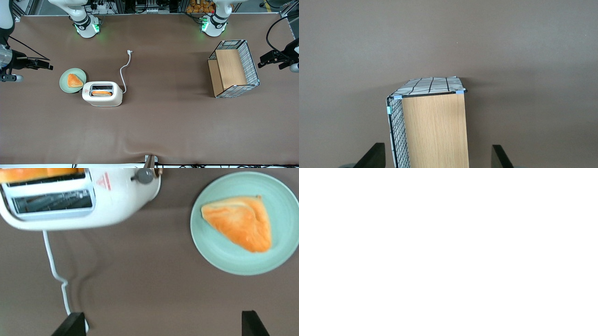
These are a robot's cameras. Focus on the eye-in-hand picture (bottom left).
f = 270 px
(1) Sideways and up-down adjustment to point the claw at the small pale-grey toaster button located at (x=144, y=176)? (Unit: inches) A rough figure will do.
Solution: left by 2 inches, up by 3 inches
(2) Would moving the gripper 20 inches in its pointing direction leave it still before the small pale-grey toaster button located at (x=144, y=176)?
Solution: no
